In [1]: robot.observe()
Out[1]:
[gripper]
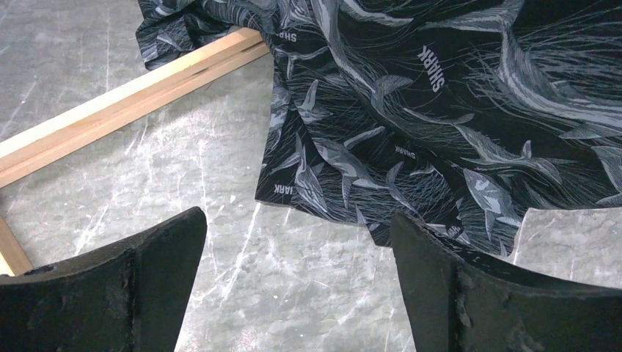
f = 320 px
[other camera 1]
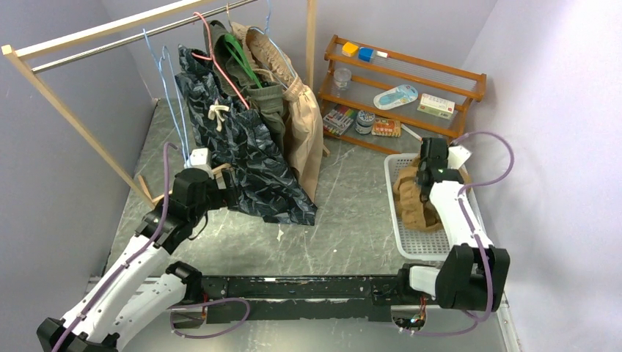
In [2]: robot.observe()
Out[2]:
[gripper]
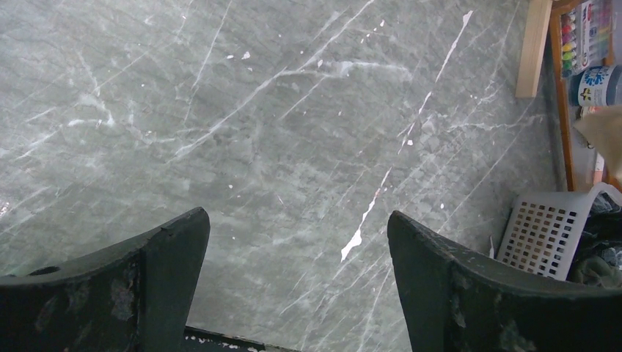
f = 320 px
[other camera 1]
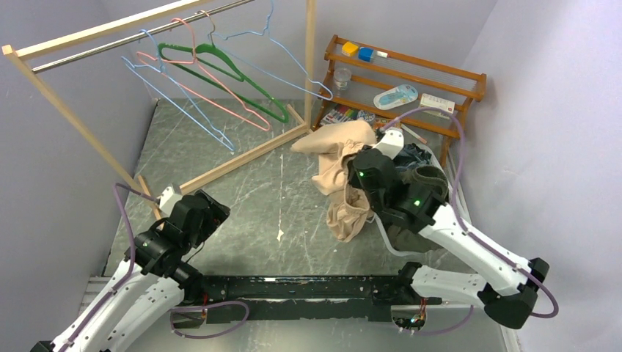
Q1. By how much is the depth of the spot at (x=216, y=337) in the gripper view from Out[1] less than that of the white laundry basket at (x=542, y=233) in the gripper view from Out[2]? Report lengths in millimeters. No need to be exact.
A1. 168 millimetres.

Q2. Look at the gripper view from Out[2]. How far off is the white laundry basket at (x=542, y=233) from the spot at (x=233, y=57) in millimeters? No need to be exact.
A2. Approximately 480 millimetres.

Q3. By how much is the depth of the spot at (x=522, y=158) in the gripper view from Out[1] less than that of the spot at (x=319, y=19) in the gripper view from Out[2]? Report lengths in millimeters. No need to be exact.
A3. 94 millimetres.

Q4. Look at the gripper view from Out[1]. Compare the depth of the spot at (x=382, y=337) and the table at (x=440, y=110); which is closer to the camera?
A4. The table at (x=440, y=110).

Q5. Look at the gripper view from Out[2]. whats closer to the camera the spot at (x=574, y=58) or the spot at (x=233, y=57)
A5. The spot at (x=233, y=57).

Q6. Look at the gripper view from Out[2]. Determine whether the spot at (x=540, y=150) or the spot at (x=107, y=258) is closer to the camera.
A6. The spot at (x=107, y=258).

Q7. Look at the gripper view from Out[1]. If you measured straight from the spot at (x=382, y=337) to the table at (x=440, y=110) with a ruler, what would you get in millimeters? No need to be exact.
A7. Approximately 247 millimetres.

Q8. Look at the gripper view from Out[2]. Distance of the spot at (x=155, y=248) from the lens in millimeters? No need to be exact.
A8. Approximately 98 millimetres.

